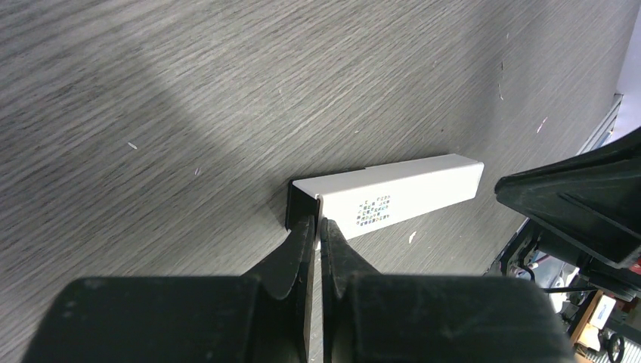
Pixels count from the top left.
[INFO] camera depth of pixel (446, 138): 10 inches
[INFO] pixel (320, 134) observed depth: 6 inches
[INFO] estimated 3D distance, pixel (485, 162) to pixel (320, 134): 8 inches
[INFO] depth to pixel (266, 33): 5 inches
